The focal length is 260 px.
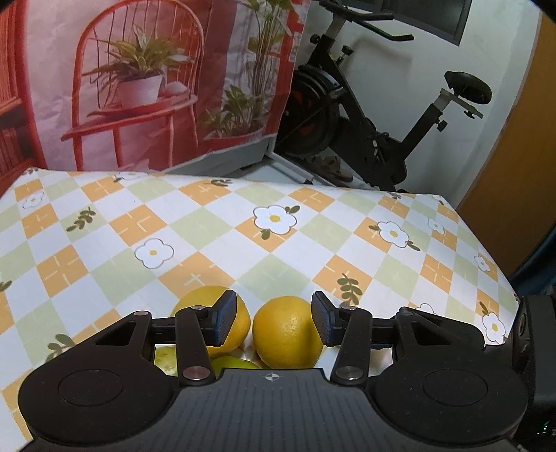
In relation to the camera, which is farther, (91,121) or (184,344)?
(91,121)

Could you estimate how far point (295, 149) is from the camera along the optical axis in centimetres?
131.7

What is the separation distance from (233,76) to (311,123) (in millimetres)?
503

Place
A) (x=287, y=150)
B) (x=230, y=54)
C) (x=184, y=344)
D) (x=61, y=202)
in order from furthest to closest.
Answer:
(x=287, y=150), (x=230, y=54), (x=61, y=202), (x=184, y=344)

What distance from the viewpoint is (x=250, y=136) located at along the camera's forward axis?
3.586 feet

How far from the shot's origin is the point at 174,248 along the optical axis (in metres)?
0.27

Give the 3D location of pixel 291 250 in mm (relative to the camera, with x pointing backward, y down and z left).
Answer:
(-302, 17, -22)

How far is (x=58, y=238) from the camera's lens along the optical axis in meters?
0.24

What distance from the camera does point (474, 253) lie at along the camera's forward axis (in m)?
0.37

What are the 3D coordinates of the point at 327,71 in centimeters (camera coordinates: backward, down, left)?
(-101.2, -75.6, -25.6)

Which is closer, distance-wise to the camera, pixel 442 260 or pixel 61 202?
pixel 61 202

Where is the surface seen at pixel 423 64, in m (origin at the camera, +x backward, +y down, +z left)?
(-0.907, -0.832, -0.736)

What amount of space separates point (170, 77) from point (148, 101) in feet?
0.32

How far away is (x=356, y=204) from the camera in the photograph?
0.40m

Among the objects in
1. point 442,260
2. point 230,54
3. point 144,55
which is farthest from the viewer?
point 230,54

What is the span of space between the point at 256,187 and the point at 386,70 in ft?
3.89

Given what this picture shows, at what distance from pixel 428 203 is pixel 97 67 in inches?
32.96

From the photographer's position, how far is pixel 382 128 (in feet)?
3.96

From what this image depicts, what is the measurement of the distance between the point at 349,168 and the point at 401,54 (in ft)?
2.26

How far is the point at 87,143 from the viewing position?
21.73 inches

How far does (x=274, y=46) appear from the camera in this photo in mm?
838

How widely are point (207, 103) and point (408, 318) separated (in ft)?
3.00
